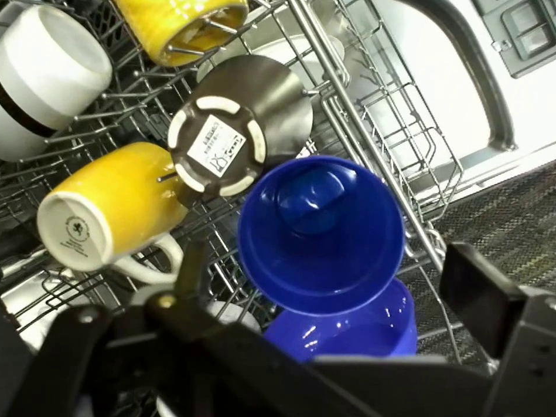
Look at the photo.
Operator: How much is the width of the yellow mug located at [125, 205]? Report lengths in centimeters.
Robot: 10.3 centimeters
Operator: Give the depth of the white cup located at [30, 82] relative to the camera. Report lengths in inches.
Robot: 12.8 inches
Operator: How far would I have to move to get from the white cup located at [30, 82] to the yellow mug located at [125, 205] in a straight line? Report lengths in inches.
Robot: 5.1 inches
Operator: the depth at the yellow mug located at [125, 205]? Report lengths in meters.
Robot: 0.290 meters
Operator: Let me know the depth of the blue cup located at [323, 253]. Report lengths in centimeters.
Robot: 33.3 centimeters
